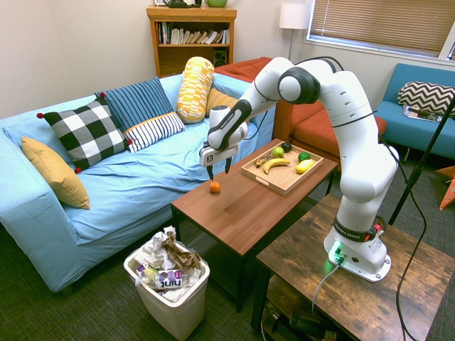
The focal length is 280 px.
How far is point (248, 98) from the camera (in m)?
0.948
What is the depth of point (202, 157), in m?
1.222
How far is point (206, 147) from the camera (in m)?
1.216
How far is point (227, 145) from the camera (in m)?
1.083
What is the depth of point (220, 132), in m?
1.043
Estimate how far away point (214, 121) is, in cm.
115.4
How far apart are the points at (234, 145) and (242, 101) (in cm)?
36.7
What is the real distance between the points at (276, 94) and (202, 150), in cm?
43.3
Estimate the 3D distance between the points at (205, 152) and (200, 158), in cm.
4.6
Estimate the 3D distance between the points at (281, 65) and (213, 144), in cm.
38.1
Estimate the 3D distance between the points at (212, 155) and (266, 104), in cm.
39.0
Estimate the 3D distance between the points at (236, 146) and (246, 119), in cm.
32.8
